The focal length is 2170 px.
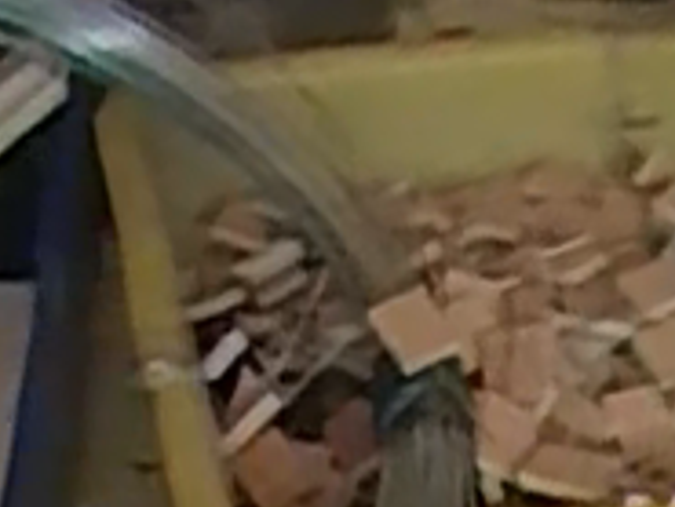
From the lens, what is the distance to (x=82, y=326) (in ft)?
2.373

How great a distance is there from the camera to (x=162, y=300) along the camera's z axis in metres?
0.772

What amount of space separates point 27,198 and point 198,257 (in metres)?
0.073

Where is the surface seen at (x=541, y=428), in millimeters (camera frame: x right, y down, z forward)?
(61, 52, 648)

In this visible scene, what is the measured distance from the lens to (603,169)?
821 millimetres

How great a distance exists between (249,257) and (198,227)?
27mm

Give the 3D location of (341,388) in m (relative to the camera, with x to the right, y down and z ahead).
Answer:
(0.001, 0.043, 0.692)

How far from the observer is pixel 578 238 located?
759mm

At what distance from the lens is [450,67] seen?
0.815 m

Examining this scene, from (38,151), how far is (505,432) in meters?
0.221

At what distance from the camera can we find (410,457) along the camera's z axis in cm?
61.2

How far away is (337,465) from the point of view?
693 mm

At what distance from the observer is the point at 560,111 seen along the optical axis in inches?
33.15

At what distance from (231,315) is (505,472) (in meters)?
0.148

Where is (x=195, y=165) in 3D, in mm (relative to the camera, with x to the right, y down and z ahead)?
(-49, -30, 766)

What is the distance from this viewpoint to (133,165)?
76.8cm
